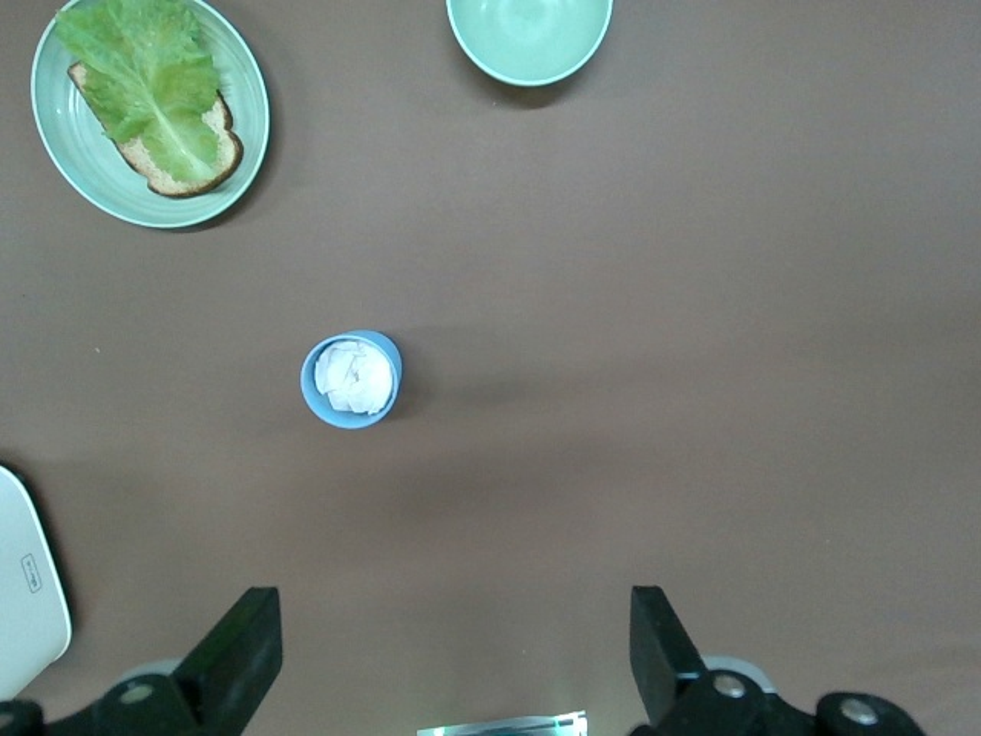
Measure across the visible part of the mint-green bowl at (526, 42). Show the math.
Real size ~ 11.6 cm
Edges: (460, 42), (600, 42)
Size in the image = 600 - 460 = 140 px
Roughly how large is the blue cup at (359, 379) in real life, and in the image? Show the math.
Real size ~ 8.1 cm
Edges: (301, 379), (399, 379)
Size in the image = 399 - 301 = 98 px
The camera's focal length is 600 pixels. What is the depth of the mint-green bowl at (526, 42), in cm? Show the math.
Depth = focal length * real size / size in the image = 600 * 11.6 / 140 = 49.7 cm
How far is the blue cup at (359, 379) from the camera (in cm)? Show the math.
Depth = focal length * real size / size in the image = 600 * 8.1 / 98 = 49.6 cm
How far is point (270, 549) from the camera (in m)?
0.62
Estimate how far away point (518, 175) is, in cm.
55.3
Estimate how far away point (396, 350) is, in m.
0.54
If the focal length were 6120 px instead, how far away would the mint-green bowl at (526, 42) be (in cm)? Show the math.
Depth = focal length * real size / size in the image = 6120 * 11.6 / 140 = 507.1 cm
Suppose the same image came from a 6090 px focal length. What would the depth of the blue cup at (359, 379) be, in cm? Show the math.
Depth = focal length * real size / size in the image = 6090 * 8.1 / 98 = 503.4 cm
